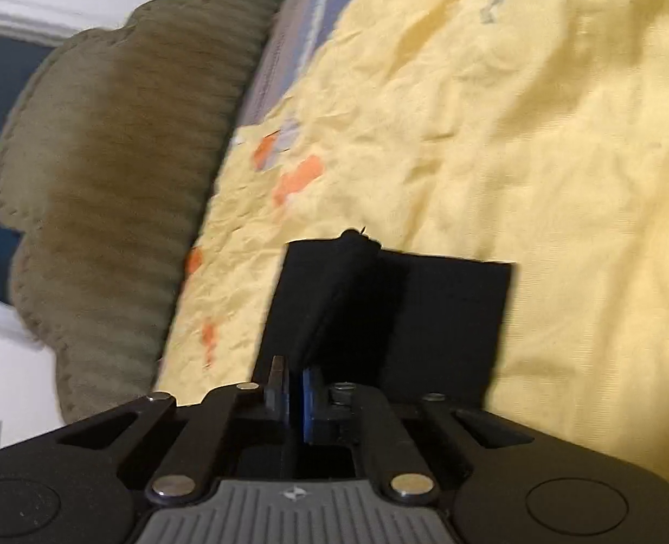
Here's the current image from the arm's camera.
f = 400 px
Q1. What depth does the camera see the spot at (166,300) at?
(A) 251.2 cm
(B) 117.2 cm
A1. B

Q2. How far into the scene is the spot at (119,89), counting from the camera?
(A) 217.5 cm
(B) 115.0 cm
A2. B

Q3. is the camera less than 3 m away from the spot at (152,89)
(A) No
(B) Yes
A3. B

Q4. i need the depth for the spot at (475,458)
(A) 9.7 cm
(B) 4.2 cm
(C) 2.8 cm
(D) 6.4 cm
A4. D

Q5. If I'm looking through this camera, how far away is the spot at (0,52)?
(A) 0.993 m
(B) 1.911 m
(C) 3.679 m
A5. A

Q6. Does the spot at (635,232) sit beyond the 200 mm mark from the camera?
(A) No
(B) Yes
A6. A

